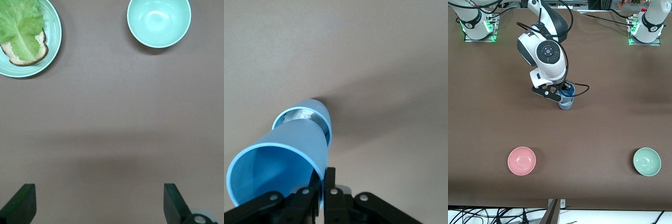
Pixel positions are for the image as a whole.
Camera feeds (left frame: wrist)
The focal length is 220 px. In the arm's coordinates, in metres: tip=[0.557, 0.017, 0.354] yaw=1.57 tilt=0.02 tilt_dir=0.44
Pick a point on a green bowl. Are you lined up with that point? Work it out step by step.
Green bowl: at (158, 13)
Going straight down, the gripper lands at: (108, 115)
Offset right in the picture ≈ 0.120 m
Offset up in the picture ≈ 0.234 m
Picture right, in the arm's axes = (cos(yaw), sin(yaw)) = (cos(1.57), sin(1.57)) = (0.001, 1.000)
Picture up, in the arm's axes = (-sin(yaw), cos(yaw)) = (-1.000, 0.001)
Move = offset right * picture right + offset up * picture up = 0.120 * (0.001, 1.000) + 0.234 * (-1.000, 0.001) = (-0.234, 0.120) m
New position = tip + move = (0.557, 0.017) + (-0.234, 0.120) = (0.323, 0.137) m
Distance to move = sqrt((-0.234)^2 + 0.120^2) = 0.263 m
Lined up (within 0.02 m)? 0.263 >= 0.02, so no
